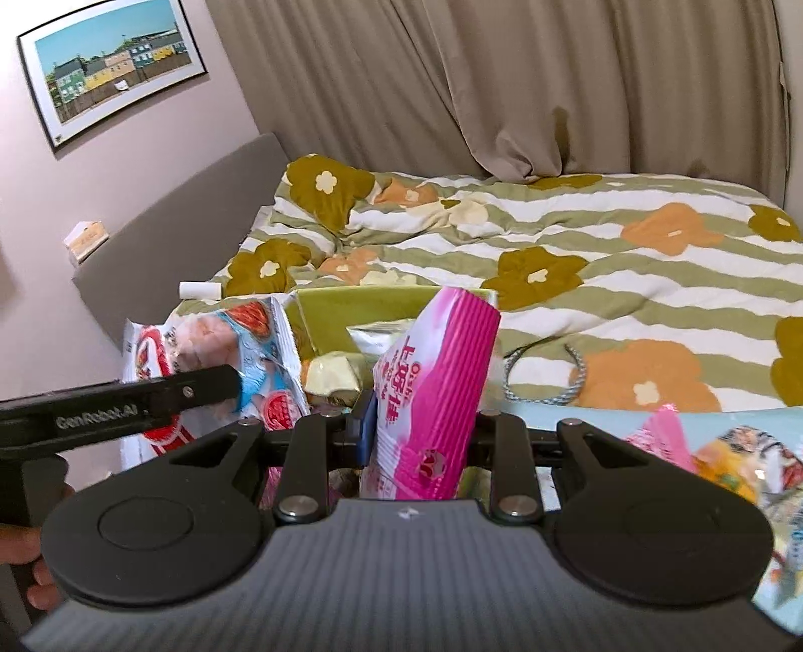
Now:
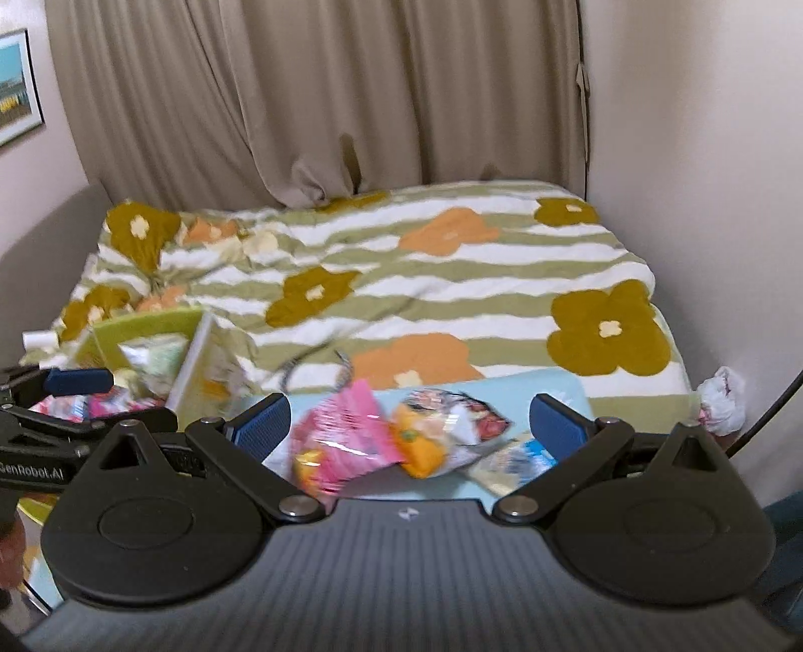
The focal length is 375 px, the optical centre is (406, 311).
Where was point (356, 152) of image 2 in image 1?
[569, 128]
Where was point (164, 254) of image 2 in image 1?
[354, 212]
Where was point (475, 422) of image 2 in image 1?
[783, 469]
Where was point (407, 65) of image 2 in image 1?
[616, 43]
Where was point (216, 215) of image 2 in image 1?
[407, 177]
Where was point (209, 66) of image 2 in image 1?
[400, 23]
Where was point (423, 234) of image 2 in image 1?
[645, 227]
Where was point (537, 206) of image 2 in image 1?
[751, 213]
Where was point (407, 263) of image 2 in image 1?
[636, 257]
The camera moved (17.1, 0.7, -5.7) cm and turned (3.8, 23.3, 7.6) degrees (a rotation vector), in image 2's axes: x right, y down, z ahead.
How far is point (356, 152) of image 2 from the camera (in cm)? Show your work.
Same point in image 1: (569, 128)
Lens distortion: too large to triangulate
Depth by eye ~ 123.4 cm
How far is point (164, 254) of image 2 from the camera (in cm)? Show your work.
Same point in image 1: (354, 212)
Lens distortion: too large to triangulate
Depth by eye ~ 107.3 cm
